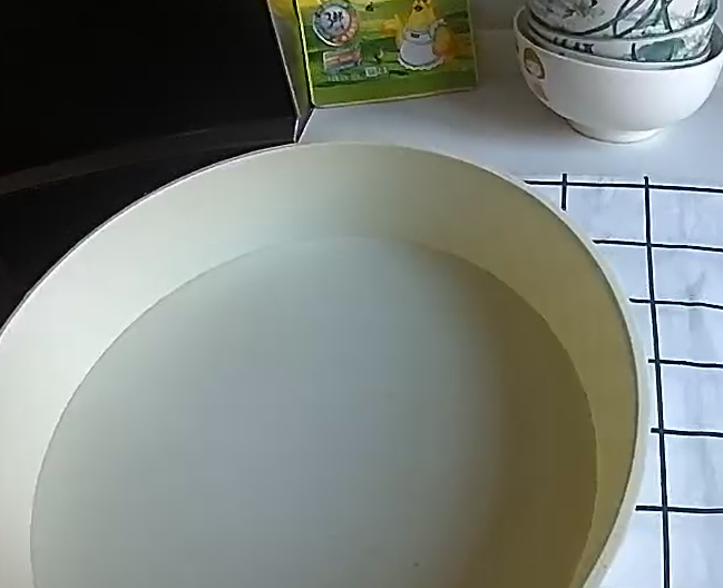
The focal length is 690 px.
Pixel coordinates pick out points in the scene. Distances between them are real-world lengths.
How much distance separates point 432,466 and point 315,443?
0.051 m

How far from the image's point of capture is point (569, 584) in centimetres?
20.9

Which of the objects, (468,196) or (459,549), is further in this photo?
(468,196)

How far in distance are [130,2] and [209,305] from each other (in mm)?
246

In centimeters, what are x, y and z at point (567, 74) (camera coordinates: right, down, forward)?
(11.2, -13.4, 37.5)

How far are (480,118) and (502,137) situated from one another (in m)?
0.030

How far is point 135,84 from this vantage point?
484mm

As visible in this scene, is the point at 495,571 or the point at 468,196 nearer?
the point at 495,571

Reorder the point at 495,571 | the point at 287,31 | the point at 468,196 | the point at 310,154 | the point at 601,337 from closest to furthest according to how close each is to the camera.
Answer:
1. the point at 495,571
2. the point at 601,337
3. the point at 468,196
4. the point at 310,154
5. the point at 287,31

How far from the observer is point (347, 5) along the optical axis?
0.468 metres

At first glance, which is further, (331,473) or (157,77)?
(157,77)

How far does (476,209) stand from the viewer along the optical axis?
309mm

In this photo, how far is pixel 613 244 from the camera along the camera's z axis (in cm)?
35.2

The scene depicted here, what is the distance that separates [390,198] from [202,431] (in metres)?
0.141

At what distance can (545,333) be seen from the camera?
0.296m

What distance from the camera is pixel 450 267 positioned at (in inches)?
13.08

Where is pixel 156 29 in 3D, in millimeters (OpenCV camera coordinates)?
(-150, -193, 448)

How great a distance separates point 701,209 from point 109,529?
0.343 metres

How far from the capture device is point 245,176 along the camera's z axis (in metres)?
0.342

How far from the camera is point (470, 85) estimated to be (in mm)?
495

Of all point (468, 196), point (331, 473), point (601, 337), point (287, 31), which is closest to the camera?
point (601, 337)

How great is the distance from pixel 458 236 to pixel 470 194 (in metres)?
0.028

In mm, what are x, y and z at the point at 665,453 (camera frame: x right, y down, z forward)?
(131, 66, 268)
